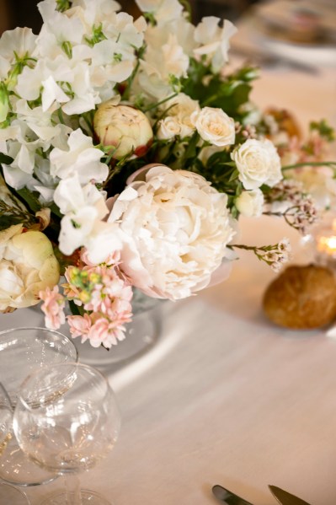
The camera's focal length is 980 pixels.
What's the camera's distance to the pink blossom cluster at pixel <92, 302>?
72.0cm
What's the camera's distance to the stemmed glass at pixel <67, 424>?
76.1cm
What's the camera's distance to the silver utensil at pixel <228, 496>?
80.0cm
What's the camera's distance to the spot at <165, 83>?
88.4cm
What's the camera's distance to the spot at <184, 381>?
93.2cm
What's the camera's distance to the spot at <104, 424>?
76.1cm
